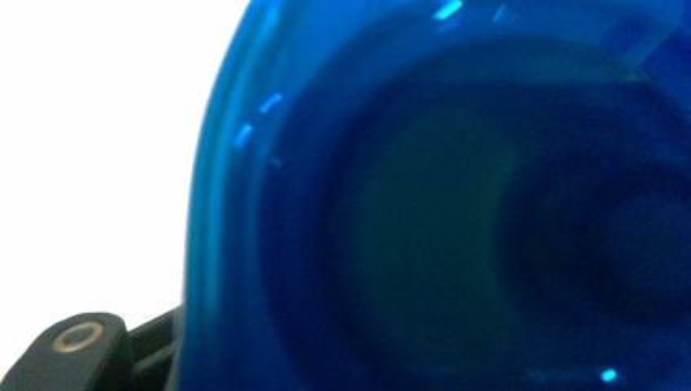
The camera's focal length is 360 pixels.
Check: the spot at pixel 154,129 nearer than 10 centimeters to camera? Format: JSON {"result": false}
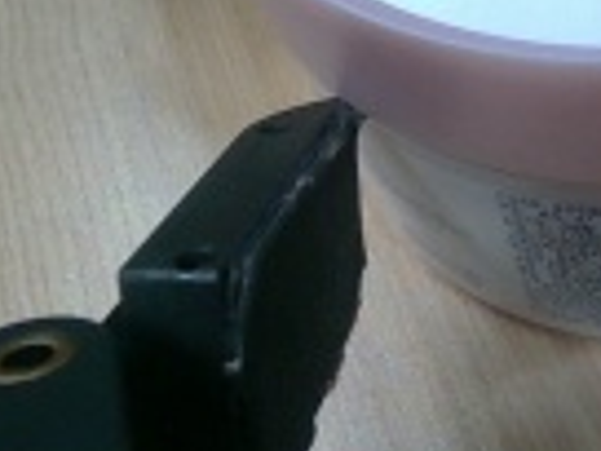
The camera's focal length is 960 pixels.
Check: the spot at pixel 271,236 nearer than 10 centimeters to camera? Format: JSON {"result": true}
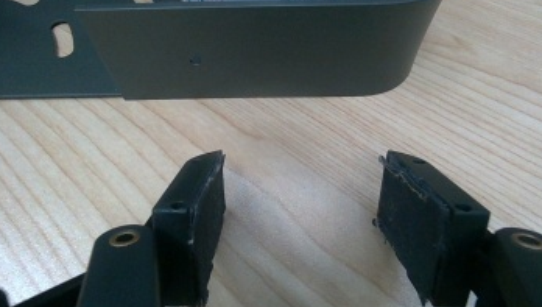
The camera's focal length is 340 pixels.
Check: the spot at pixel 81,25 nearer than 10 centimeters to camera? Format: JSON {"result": false}
